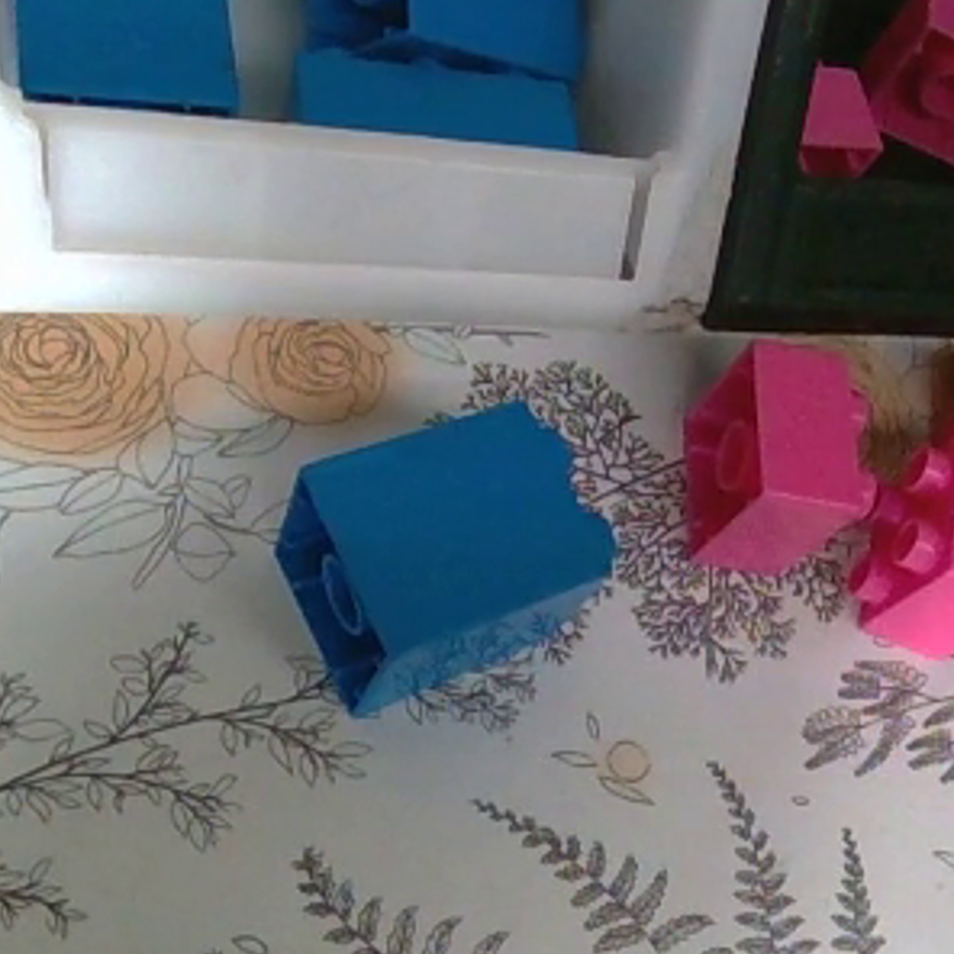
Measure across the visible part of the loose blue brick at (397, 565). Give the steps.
Physical size: about 4.7 cm
Opposite edges: (299, 606), (576, 492)
Size in the image = sqrt((576 - 299)^2 + (606 - 492)^2) = 300 px
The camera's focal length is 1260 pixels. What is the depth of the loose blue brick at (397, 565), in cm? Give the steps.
Depth = focal length * physical size / size in the image = 1260 * 4.7 / 300 = 19.7 cm
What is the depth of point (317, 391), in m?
0.221
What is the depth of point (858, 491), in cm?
22.0
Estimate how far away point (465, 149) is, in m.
0.196
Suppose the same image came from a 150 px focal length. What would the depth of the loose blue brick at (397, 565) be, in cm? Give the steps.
Depth = focal length * physical size / size in the image = 150 * 4.7 / 300 = 2.4 cm
